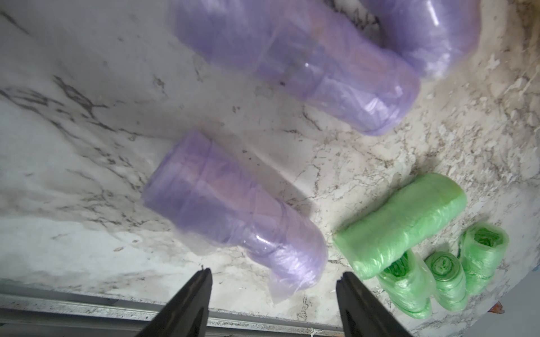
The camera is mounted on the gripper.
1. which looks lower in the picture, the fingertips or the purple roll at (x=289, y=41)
The fingertips
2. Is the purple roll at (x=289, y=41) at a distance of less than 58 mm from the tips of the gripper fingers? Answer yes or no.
No
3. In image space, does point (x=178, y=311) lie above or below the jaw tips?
Below
